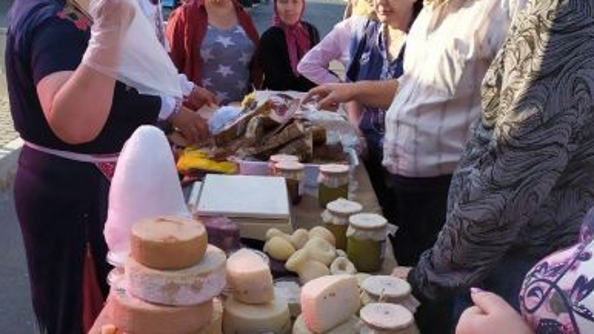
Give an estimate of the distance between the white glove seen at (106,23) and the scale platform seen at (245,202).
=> My estimate is 2.0 feet.
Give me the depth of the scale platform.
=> The depth is 7.0 feet.
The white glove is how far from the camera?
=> It's roughly 5.7 feet from the lens.
